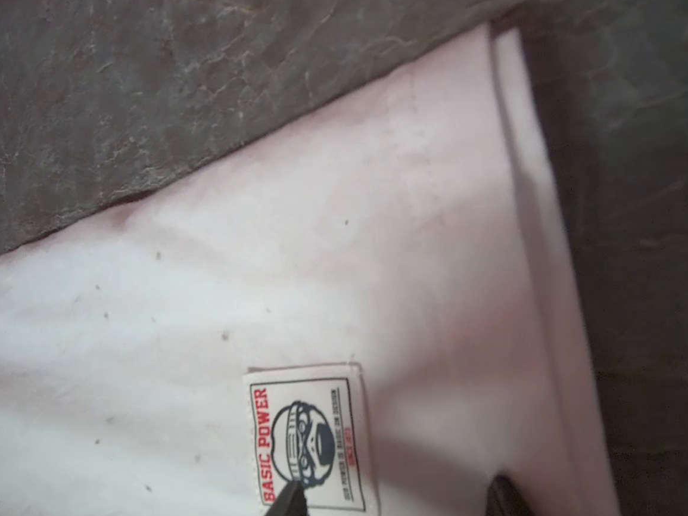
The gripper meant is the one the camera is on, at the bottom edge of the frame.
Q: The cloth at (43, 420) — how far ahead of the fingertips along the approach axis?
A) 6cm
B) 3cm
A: A
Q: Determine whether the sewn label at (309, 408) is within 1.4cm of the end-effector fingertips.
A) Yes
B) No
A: B
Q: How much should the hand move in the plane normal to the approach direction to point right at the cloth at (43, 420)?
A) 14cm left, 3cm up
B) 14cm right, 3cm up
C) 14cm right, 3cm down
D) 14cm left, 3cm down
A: D
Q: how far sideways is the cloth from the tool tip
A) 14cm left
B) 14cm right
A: A
